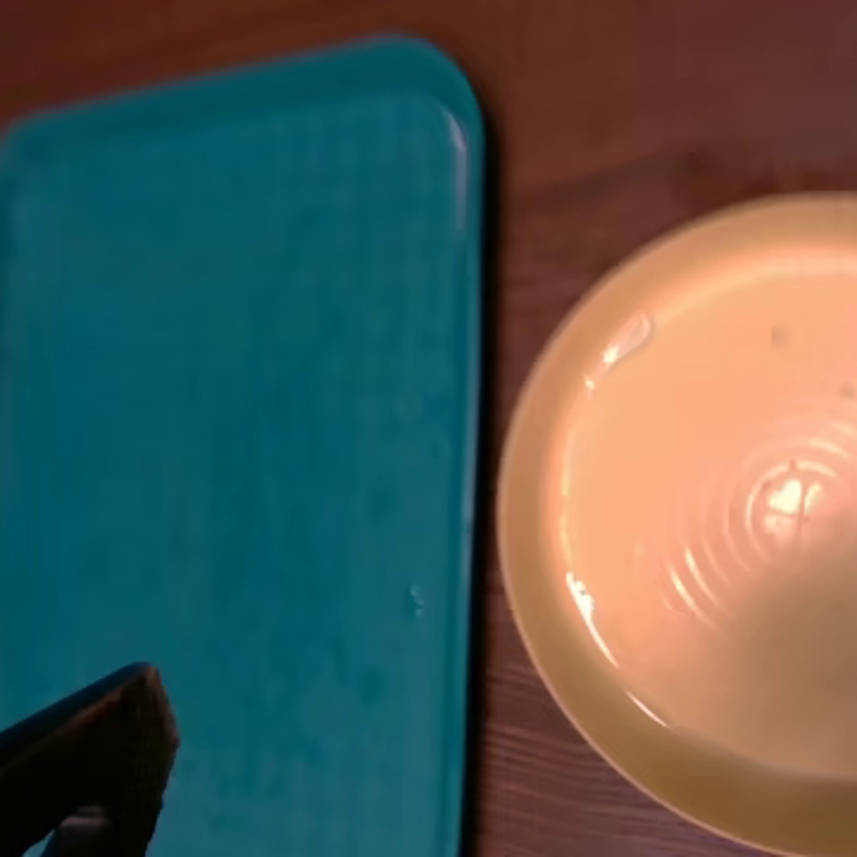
Input: Find: distance between gripper tips and the light blue plate @ (213,479). [centimeters] Just the number.
Output: 27.7
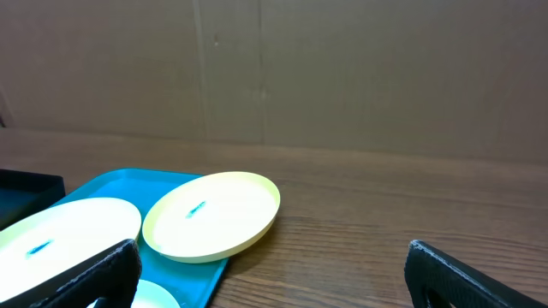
Input: Find: distance between gripper tips and the yellow plate @ (211,216). [centimeters] Just the number.
Output: 32.0
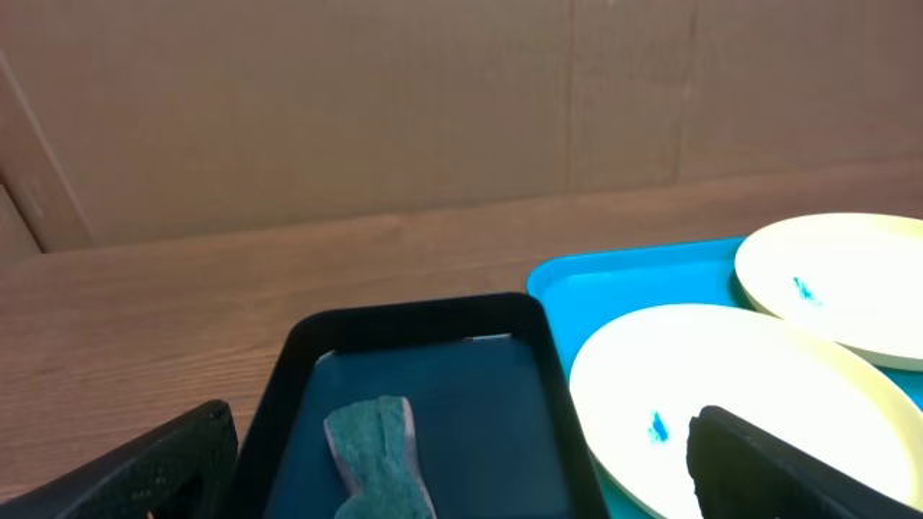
Input: Find: distance between gripper tips and the sponge @ (369,431). [centimeters] Just the number.
Output: 19.7
